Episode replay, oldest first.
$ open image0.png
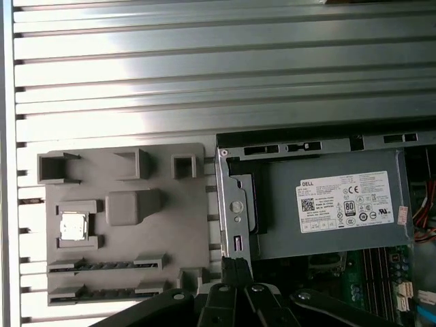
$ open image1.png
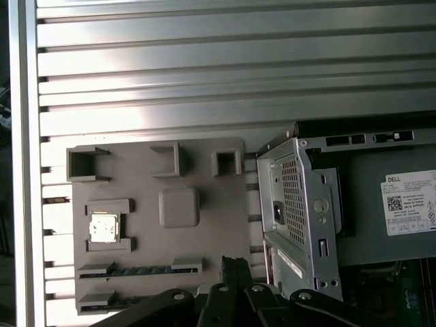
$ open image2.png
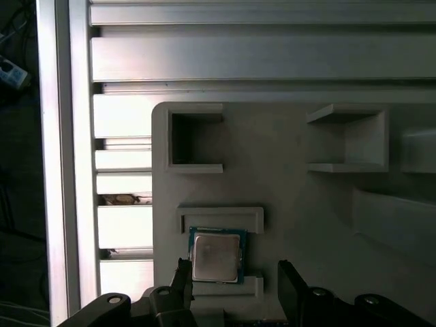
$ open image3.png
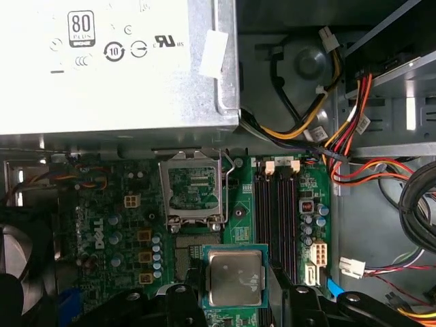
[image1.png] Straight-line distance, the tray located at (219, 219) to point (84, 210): 0.164 meters.
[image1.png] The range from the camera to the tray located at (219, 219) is 0.338 meters.
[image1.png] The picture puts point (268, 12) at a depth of 0.361 meters.
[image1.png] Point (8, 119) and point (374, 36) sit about 1.365 meters from each other.
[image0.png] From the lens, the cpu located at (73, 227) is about 0.349 meters away.
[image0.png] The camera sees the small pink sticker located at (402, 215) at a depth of 0.218 meters.
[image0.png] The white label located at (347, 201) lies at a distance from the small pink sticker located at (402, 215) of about 0.047 meters.
